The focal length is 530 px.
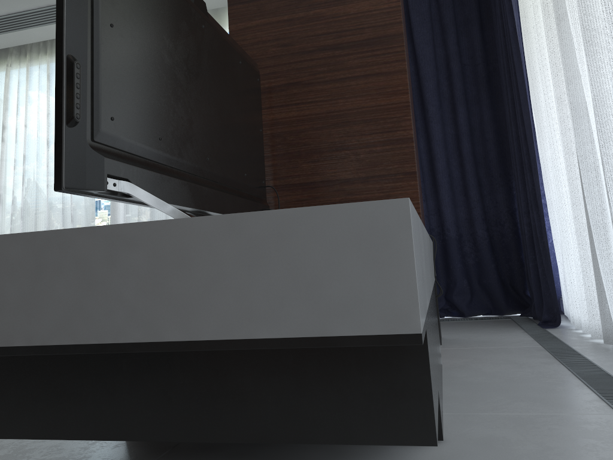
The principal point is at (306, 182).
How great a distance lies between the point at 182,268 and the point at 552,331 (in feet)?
8.22

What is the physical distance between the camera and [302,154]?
90.3 inches

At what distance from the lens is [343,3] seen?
2.34 metres

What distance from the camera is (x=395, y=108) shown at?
2.22 metres

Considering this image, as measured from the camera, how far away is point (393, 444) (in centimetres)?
88

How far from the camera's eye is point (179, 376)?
0.98m

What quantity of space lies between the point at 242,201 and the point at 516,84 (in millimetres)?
2141

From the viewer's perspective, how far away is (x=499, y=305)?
3.54 meters

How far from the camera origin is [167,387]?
0.98 meters

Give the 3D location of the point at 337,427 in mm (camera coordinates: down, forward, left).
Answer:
(416, 900, -53)

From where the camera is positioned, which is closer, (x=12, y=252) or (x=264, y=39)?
(x=12, y=252)

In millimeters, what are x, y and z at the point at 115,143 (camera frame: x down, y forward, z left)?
(-85, 1149, 414)

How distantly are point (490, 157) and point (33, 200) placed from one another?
3859 mm

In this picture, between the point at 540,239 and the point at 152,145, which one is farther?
the point at 540,239

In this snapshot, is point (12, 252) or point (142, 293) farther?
point (12, 252)

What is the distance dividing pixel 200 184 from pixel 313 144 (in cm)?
84

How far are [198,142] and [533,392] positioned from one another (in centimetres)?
125

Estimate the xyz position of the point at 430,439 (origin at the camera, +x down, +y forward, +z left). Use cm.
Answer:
(42, 86, -20)

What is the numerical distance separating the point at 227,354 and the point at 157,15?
2.93ft

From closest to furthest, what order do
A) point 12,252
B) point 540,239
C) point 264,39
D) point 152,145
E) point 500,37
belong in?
point 12,252
point 152,145
point 264,39
point 540,239
point 500,37

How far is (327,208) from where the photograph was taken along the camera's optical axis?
775 millimetres

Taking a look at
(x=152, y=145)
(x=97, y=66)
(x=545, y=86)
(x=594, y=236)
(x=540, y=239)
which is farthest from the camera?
(x=540, y=239)

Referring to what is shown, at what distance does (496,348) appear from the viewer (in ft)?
7.71
